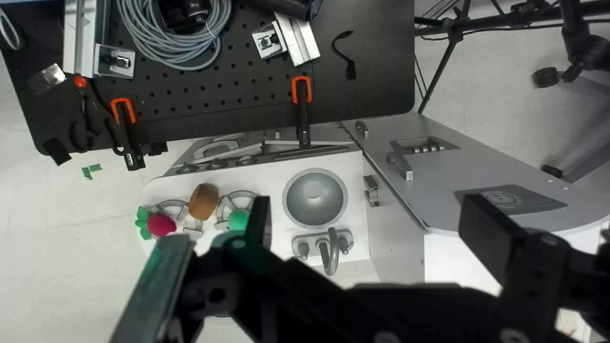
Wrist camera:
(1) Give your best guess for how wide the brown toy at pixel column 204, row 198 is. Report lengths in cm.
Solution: Probably around 6 cm.
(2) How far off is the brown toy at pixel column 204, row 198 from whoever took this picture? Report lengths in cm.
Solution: Maybe 79 cm.
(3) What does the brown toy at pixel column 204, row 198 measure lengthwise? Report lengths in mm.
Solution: I'd say 86 mm.
